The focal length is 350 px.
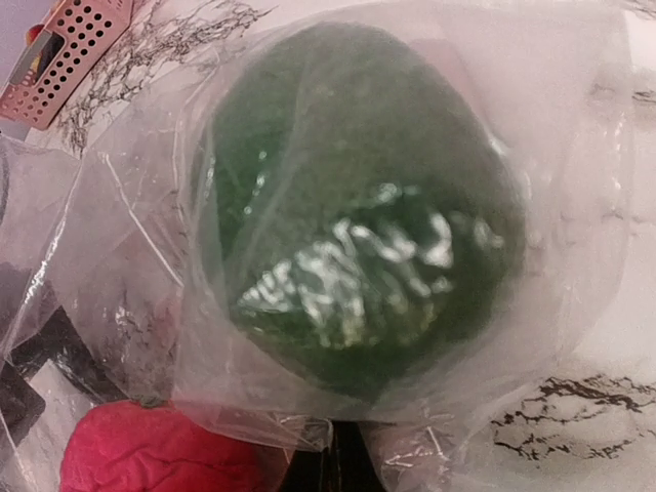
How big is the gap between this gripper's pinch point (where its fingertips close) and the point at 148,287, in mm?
106

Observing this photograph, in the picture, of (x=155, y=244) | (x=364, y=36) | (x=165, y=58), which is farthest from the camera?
(x=165, y=58)

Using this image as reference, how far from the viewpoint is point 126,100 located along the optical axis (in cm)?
23.0

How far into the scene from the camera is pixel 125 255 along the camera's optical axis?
6.53 inches

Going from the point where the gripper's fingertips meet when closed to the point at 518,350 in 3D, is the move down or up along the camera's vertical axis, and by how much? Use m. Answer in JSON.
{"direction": "up", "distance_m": 0.024}

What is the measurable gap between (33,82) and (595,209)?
19.50 inches

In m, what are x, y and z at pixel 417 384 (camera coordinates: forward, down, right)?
(0.087, 0.038, 0.026)

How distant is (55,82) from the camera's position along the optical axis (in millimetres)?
307

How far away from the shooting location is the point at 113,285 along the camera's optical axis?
166mm

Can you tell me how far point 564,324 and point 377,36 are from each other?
0.126 metres

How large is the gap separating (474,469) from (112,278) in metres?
0.183

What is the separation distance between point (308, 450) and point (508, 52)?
5.48 inches

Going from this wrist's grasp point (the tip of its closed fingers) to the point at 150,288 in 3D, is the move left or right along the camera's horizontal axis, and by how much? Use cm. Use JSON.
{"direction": "left", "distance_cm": 8.0}

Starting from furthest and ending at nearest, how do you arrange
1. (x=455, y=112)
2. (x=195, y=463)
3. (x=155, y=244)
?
(x=155, y=244) > (x=455, y=112) > (x=195, y=463)

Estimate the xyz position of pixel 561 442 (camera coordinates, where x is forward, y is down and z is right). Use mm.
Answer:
(67, 52, 63)

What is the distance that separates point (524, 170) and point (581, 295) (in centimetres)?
4.0

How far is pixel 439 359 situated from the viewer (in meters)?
0.085

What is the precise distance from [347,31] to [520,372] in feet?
0.474

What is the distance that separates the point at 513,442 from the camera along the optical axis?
74 millimetres

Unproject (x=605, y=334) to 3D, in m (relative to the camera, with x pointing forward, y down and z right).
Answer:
(0.070, 0.024, 0.075)

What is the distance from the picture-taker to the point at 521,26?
0.102m

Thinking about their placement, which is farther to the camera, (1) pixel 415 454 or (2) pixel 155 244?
(2) pixel 155 244

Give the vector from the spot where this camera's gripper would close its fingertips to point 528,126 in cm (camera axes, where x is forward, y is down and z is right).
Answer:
(0.0, -8.8, 6.5)

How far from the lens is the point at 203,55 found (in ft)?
0.630

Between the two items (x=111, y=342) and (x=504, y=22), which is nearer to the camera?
(x=504, y=22)

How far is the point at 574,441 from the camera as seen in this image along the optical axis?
6.6 cm
